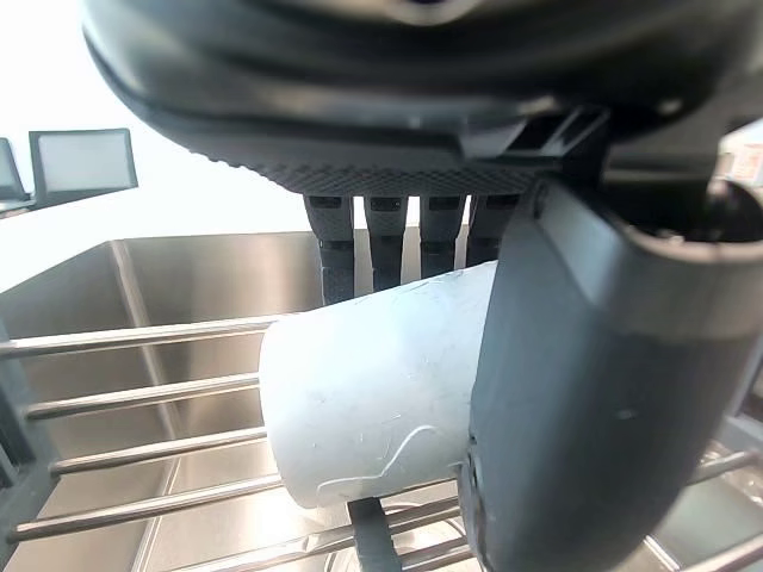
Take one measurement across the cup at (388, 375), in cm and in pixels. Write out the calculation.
True span ~ 5.1 cm
Endpoints: (367, 296), (418, 485)
Span in the image = sqrt((418 - 367)**2 + (485 - 296)**2) = 196 px
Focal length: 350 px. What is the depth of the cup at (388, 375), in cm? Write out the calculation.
Depth = focal length * true span / span in the image = 350 * 5.1 / 196 = 9.1 cm
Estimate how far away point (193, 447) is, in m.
0.14
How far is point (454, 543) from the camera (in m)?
0.10
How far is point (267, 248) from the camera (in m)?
0.32
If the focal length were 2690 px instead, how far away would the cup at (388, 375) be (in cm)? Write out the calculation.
Depth = focal length * true span / span in the image = 2690 * 5.1 / 196 = 70.0 cm
